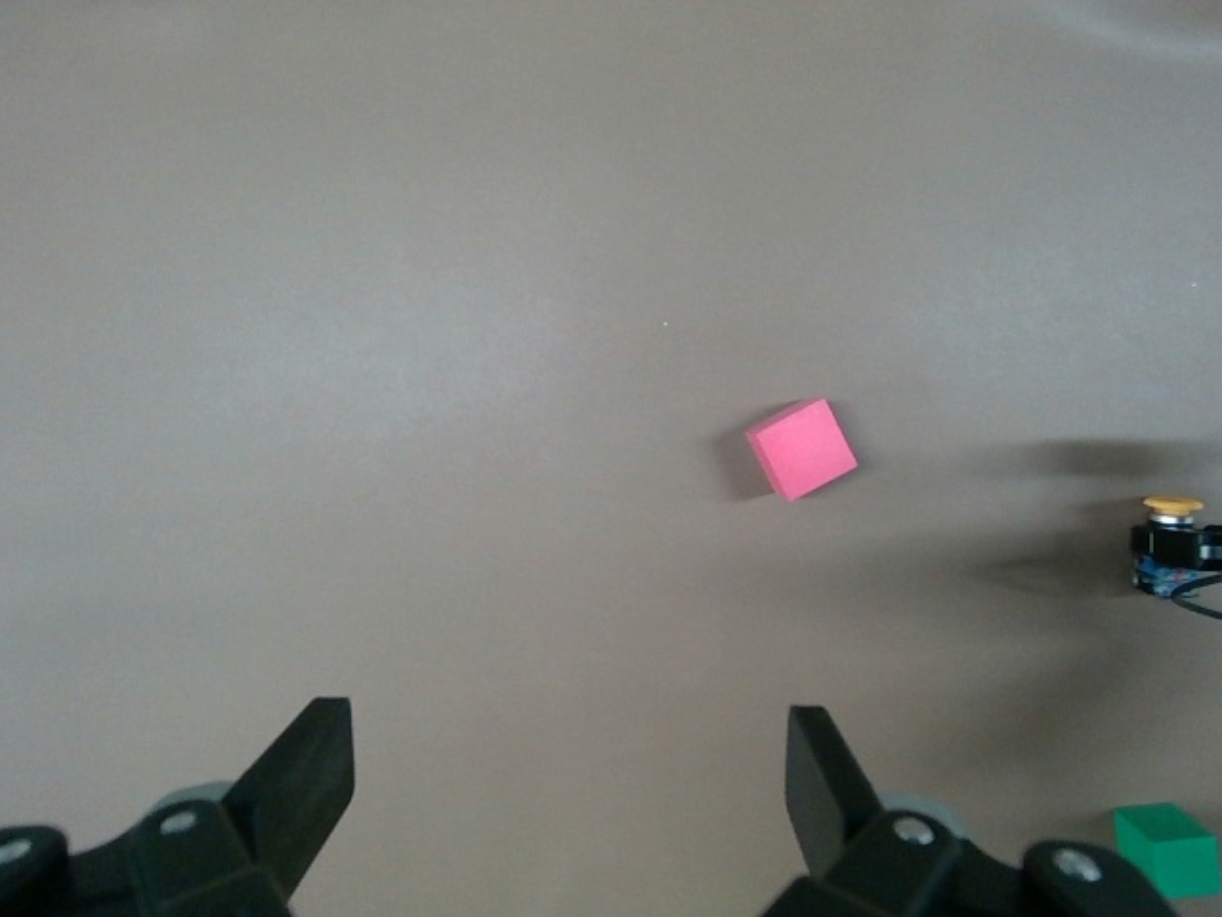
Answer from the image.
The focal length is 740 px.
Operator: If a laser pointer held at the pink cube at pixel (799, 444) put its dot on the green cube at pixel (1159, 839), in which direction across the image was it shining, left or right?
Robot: Right
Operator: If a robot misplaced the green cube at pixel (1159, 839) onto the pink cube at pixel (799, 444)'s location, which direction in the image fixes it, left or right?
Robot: Right
